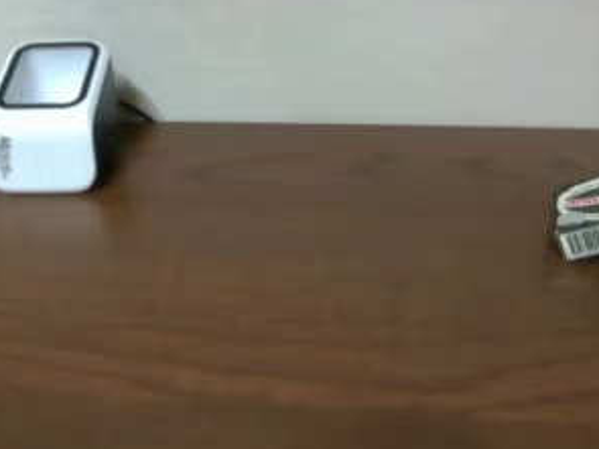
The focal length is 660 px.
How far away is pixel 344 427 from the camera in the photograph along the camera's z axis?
0.312 metres

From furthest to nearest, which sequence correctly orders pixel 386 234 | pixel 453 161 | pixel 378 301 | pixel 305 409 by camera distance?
pixel 453 161
pixel 386 234
pixel 378 301
pixel 305 409

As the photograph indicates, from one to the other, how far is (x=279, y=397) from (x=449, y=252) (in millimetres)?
166

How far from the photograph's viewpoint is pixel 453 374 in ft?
1.118

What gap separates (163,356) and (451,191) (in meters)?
0.259

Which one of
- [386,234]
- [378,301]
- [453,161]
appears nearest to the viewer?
[378,301]

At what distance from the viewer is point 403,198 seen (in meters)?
0.496

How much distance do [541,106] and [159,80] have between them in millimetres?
344

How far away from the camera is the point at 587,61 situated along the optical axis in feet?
1.848

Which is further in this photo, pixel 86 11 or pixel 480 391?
pixel 86 11

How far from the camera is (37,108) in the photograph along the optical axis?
48.2cm

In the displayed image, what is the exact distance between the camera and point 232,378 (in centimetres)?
33.9

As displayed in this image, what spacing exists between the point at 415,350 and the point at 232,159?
0.857ft

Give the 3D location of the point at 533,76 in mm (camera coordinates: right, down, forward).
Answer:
(201, -128, 573)

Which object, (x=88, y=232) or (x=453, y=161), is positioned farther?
(x=453, y=161)

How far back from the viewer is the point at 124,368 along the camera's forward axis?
34.6cm

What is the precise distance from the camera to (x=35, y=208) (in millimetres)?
492

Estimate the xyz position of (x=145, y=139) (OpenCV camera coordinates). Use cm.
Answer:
(-14.0, -7.7, 59.4)

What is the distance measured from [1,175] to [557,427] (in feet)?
1.358

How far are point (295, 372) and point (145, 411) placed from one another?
7.8 centimetres

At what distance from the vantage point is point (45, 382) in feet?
1.103

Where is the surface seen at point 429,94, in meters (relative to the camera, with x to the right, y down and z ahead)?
(0.115, -0.115, 0.589)

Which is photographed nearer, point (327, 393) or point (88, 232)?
point (327, 393)
